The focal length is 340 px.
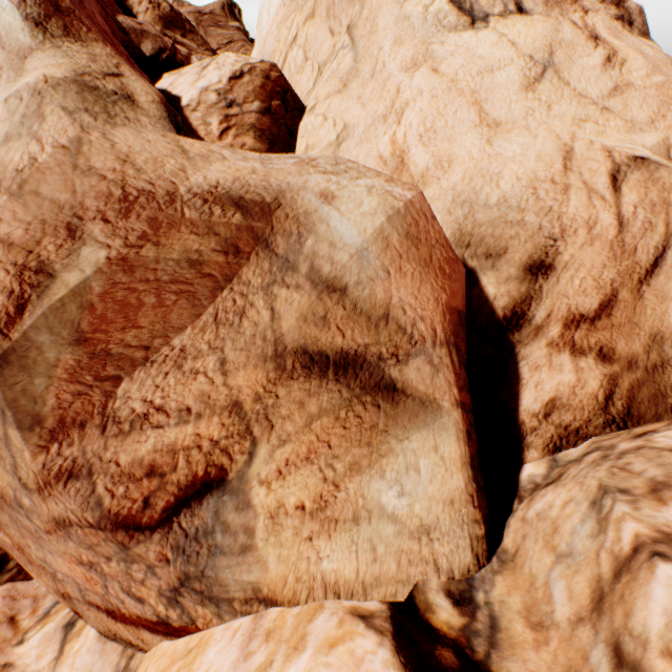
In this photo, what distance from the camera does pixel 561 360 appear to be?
472 cm

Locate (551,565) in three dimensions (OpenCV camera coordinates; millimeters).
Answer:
(1996, 2122, 3107)

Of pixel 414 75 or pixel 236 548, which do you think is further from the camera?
pixel 414 75

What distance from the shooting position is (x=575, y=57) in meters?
6.45

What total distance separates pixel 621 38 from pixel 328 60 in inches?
258

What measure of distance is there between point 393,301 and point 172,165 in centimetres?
311

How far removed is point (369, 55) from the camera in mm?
7113

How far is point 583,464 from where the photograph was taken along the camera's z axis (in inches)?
157

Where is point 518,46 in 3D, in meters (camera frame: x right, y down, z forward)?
(3.53, -5.60, 6.51)

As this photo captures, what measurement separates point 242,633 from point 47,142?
18.0 ft

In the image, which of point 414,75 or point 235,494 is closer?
point 235,494

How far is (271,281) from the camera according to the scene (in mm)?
4105

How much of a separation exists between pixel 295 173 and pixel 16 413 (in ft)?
13.0

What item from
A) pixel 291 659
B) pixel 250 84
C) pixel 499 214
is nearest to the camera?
pixel 291 659

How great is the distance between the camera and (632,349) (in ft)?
15.4

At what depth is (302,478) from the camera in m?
3.71

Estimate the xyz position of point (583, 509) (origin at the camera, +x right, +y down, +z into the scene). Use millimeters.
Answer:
(2364, 1662, 3213)

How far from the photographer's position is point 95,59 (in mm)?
5043

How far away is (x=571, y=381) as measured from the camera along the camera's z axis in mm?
4699

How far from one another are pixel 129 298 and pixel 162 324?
1.43ft

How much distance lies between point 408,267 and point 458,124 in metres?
3.85

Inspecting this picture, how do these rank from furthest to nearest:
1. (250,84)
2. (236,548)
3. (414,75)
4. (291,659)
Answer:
(250,84) → (414,75) → (236,548) → (291,659)

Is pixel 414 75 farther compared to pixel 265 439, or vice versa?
pixel 414 75
